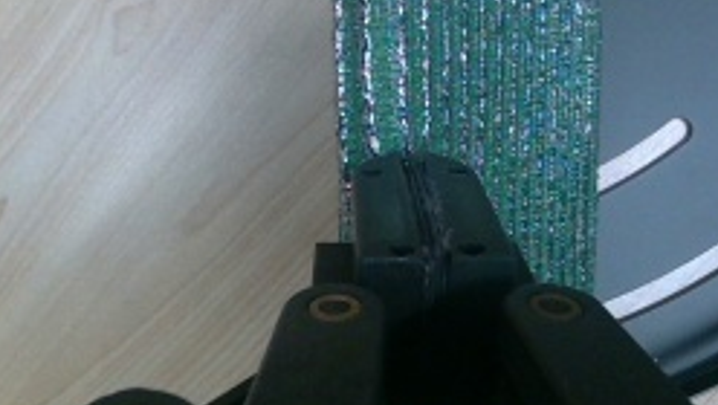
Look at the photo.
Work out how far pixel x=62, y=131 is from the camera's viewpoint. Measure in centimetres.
Depth: 20.6 cm.
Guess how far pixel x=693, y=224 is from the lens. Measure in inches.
It's 7.7 in away.
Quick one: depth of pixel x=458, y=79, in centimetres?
Somewhere near 14.1 cm.
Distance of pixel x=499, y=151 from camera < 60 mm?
No.
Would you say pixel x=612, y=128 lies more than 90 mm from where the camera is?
Yes.
